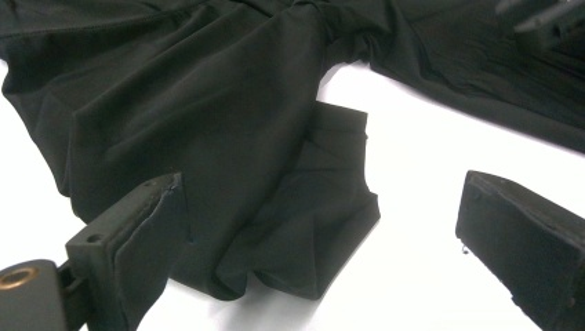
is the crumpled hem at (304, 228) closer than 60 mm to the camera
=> no
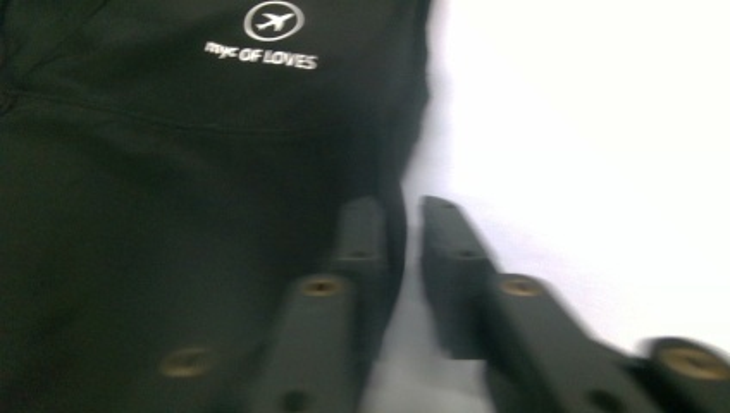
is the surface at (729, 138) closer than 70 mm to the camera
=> no
